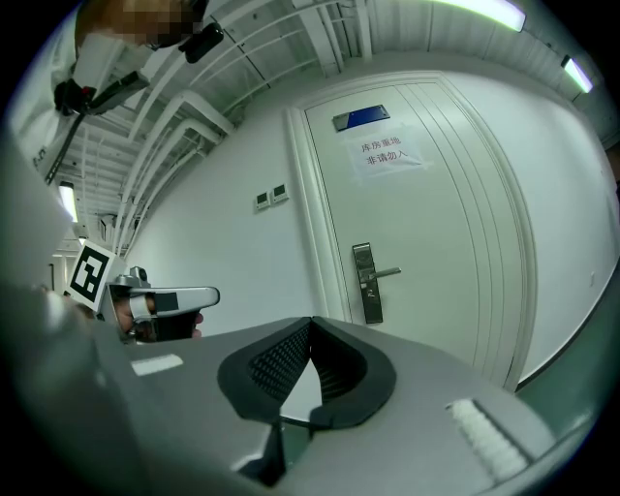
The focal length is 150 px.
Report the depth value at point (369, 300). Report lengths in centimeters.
55.5 centimeters from the camera.

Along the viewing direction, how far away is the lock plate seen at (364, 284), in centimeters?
Maybe 56.4 centimeters.

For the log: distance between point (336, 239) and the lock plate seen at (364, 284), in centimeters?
My estimate is 21.8 centimeters.

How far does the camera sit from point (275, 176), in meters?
0.726 meters or so.

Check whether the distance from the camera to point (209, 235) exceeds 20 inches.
Yes.

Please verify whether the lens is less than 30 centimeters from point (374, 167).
No.

